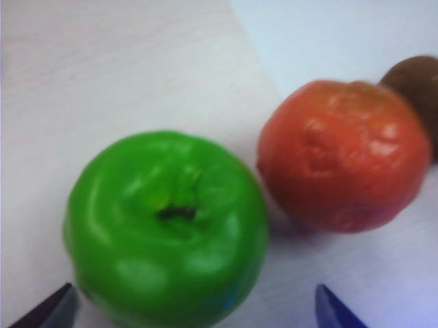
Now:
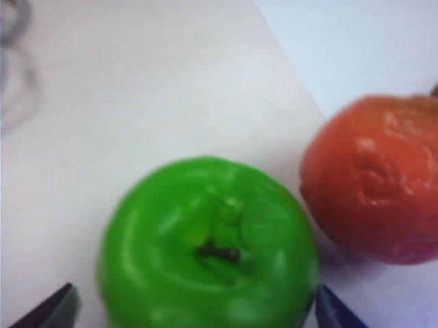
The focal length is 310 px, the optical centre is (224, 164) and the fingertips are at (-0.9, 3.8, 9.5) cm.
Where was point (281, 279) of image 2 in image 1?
[233, 236]
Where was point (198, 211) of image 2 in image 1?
[159, 178]
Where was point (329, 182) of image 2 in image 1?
[280, 157]
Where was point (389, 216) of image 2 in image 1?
[328, 187]
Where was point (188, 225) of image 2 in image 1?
[150, 190]
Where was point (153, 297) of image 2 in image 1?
[116, 250]
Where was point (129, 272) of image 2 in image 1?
[93, 228]
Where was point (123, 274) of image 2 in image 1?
[87, 230]
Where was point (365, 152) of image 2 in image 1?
[310, 129]
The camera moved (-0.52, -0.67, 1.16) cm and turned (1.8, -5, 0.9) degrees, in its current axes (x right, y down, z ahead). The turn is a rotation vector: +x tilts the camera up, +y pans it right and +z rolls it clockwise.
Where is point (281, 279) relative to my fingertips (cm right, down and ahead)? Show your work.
In image 1: (233, 236)
Lens distortion: small
Corrected for the turn = (233, 236) rotated by (-1.8, 5, -0.9) degrees = (262, 246)
Shift in y = 246 − 279 = -33 px
Pixels from centre = 246 − 164 = 82 px
Depth = (focal length × move down − pixels from centre × move ahead) ÷ shift = (310 × (-0.67) − 82 × 1.16) ÷ (-33) = (-207.7 − 95.12) ÷ (-33) = -302.82 ÷ (-33) = 9.2 cm
Right of the camera = (x − centre x) × depth ÷ focal length = (281 − 224) × 9.2 ÷ 310 = 1.7 cm
Down from the camera = (y − centre y) × depth ÷ focal length = (279 − 164) × 9.2 ÷ 310 = 3.4 cm
Offset = (right, down, depth) − fingertips = (1.7, 3.4, 9.2) − (-0.9, 3.8, 9.5) = (2.6, -0.4, -0.3) cm
Between the fingers? maybe
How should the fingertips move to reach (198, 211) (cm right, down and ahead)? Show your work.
In image 1: (159, 178)
Lens distortion: small
Corrected for the turn = (159, 178) rotated by (-1.8, 5, -0.9) degrees = (187, 188)
Shift in y = 188 − 211 = -23 px
Pixels from centre = 188 − 164 = 24 px
Depth = (focal length × move down − pixels from centre × move ahead) ÷ shift = (310 × (-0.67) − 24 × 1.16) ÷ (-23) = (-207.7 − 27.84) ÷ (-23) = -235.54 ÷ (-23) = 10.2 cm
Right of the camera = (x − centre x) × depth ÷ focal length = (198 − 224) × 10.2 ÷ 310 = -0.9 cm
Down from the camera = (y − centre y) × depth ÷ focal length = (211 − 164) × 10.2 ÷ 310 = 1.5 cm
Offset = (right, down, depth) − fingertips = (-0.9, 1.5, 10.2) − (-0.9, 3.8, 9.5) = (0.0, -2.3, 0.7) cm
Between the fingers? no
